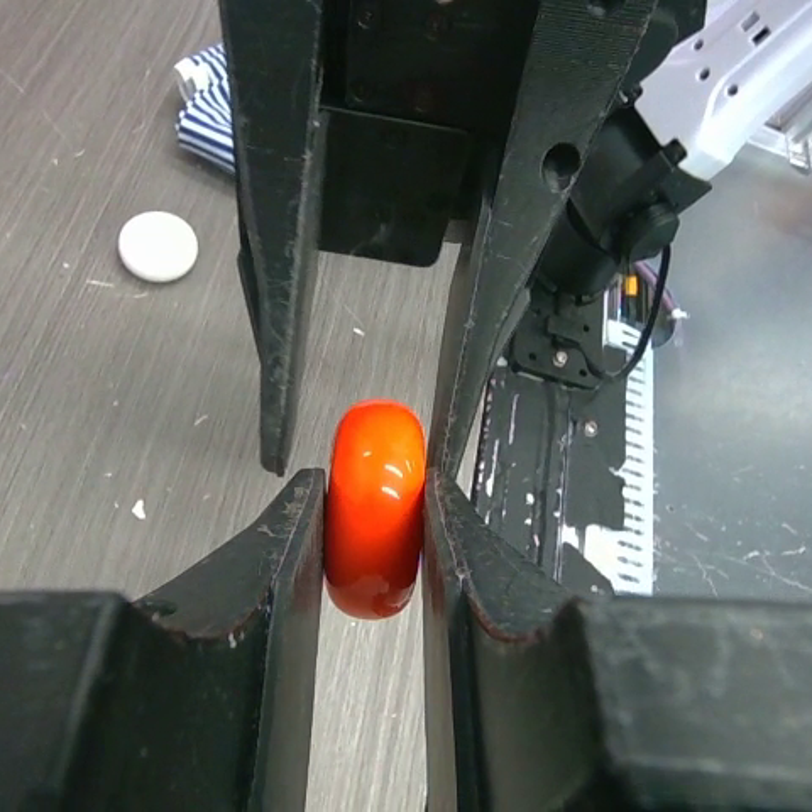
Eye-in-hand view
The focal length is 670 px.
Seen from the wrist camera, the striped cloth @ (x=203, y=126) is offset from the fingertips by 11.8cm left.
Projected onto the approach axis, the distance from the fingertips to the striped cloth comes to 35.9cm.
